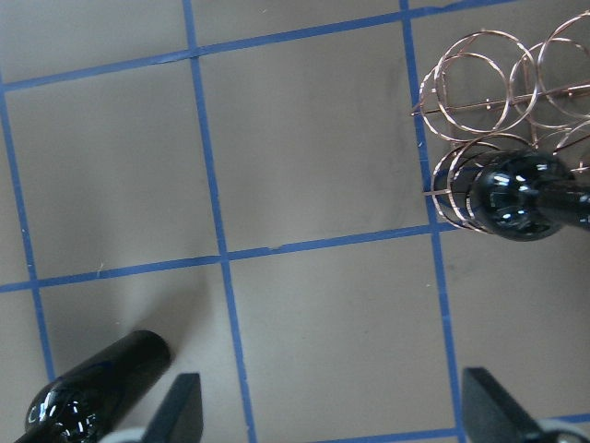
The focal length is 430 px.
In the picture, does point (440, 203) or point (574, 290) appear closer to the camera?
point (440, 203)

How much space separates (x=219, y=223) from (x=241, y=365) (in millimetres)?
172

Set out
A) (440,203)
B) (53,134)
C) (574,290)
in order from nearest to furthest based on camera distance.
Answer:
(440,203) → (574,290) → (53,134)

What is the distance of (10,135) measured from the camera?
516 mm

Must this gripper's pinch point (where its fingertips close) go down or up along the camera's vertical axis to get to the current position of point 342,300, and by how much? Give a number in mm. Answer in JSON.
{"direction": "down", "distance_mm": 35}

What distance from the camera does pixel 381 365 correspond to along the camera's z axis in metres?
0.498

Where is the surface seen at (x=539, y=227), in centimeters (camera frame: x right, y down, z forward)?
(16.9, 0.6, 30.0)

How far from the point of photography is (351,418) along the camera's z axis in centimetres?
50.5

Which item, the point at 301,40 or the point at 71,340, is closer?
the point at 301,40

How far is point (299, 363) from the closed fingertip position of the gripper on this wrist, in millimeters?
363

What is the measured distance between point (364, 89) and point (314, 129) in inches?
2.82

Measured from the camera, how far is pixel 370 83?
1.575 feet

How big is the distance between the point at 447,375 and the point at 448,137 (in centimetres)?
27.1

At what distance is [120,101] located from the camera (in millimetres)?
503

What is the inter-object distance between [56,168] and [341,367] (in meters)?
0.417

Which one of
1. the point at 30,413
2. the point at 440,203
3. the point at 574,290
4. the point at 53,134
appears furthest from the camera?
the point at 53,134

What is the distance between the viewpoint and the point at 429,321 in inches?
19.32

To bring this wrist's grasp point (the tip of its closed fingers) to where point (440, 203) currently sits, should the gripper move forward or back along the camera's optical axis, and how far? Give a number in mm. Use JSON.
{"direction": "forward", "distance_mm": 286}

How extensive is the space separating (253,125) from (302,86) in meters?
0.072

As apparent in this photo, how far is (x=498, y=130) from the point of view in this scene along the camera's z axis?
463 millimetres

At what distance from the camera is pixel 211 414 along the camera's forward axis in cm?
51.8

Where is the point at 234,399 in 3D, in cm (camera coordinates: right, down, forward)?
(-8.0, 21.8, 51.4)

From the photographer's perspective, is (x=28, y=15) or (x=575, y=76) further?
(x=28, y=15)

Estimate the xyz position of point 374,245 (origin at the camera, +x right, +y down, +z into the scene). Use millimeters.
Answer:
(85, 31, 491)

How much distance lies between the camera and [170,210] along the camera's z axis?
19.93 inches

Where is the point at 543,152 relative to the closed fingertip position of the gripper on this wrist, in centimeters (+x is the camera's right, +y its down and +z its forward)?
(17.1, -10.9, 15.8)

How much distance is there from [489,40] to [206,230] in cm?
38.4
